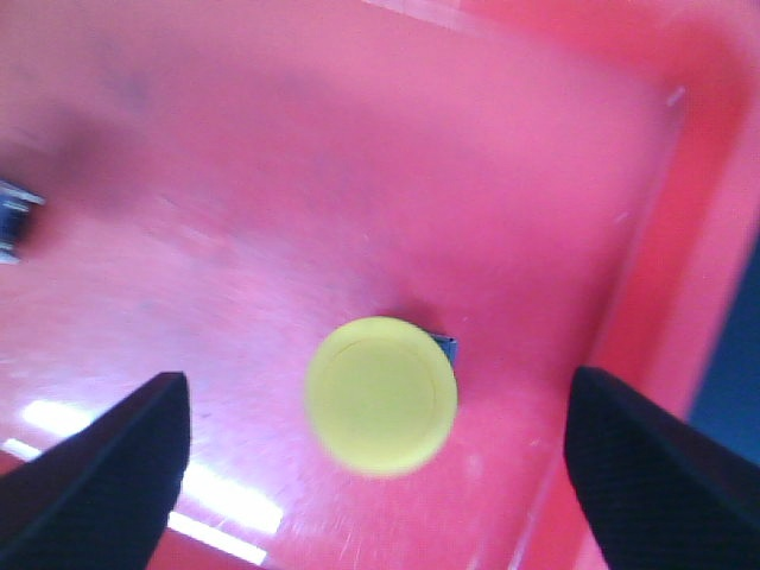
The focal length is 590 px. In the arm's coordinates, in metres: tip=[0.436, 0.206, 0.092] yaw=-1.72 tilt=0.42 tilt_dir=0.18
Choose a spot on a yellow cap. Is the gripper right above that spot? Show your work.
Yellow cap: at (382, 394)
Going straight down, the gripper lands at: (392, 387)
Offset right in the image ~ -0.003 m
Offset up in the image ~ -0.002 m
Image right, in the arm's axes = (cos(yaw), sin(yaw)) = (cos(-1.72), sin(-1.72)) = (-0.149, -0.989)
Image up, in the arm's axes = (-sin(yaw), cos(yaw)) = (0.989, -0.149)
Move = offset right * image right + offset up * image up = -0.003 * (-0.149, -0.989) + (-0.002) * (0.989, -0.149) = (-0.002, 0.003) m
New position = tip + move = (0.436, 0.206) + (-0.002, 0.003) = (0.434, 0.209) m
Distance to move = sqrt((-0.002)**2 + 0.003**2) = 0.004 m
Lined up (within 0.02 m)? 0.004 < 0.02, so yes
